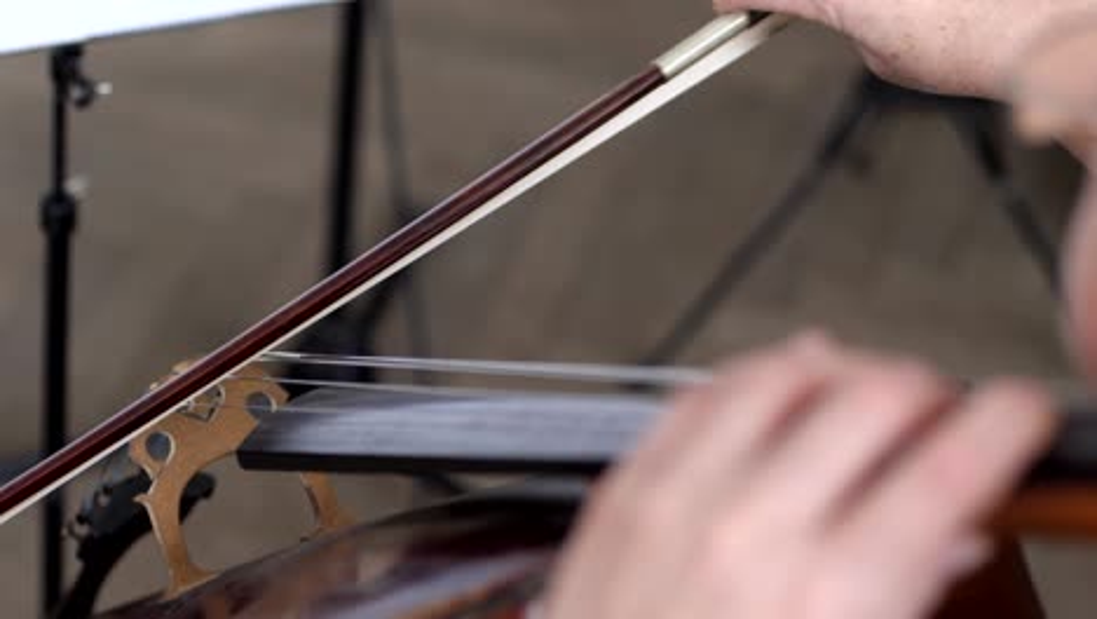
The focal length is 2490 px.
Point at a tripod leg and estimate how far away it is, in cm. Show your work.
Position in the image: (770, 226)
Edge pixels: (657, 364), (873, 90)
Span in the image = sqrt((873 - 657)**2 + (364 - 90)**2) = 349 px
Physical span ~ 31.6 cm
Depth = focal length * physical span / span in the image = 2490 * 31.6 / 349 = 225.5 cm
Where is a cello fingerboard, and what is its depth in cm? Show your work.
Position in the image: (448, 434)
Edge pixels: (237, 453), (655, 416)
Span in the image = sqrt((655 - 237)**2 + (453 - 416)**2) = 420 px
Physical span ~ 16.9 cm
Depth = focal length * physical span / span in the image = 2490 * 16.9 / 420 = 100.2 cm
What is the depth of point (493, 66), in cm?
261.1
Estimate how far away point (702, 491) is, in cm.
77.3
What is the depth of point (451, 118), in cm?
252.3
